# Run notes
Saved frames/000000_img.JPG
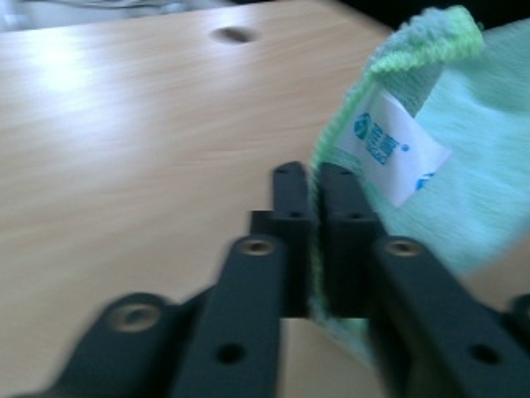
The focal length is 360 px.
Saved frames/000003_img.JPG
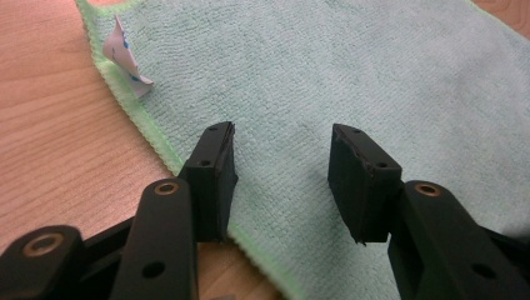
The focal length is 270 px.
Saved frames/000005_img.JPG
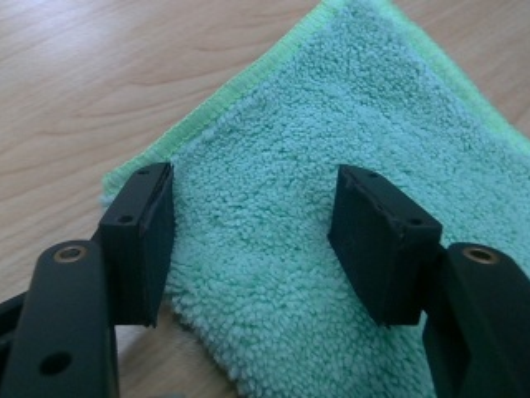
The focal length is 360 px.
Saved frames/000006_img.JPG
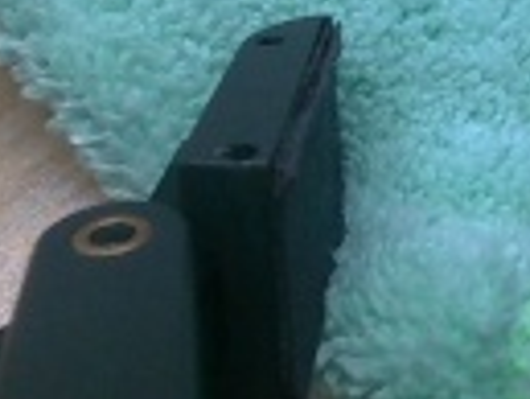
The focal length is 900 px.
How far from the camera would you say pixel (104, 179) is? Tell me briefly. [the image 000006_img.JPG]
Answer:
It's roughly 100 millimetres from the lens.
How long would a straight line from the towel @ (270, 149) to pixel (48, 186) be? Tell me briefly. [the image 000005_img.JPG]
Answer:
Somewhere around 71 millimetres.
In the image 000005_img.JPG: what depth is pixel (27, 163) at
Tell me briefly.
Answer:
It's about 109 millimetres away.
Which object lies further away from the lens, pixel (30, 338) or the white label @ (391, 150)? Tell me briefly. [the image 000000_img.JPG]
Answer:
Pixel (30, 338) is the more distant one.
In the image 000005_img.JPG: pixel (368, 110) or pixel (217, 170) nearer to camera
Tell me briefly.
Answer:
Pretty sure it's pixel (217, 170).
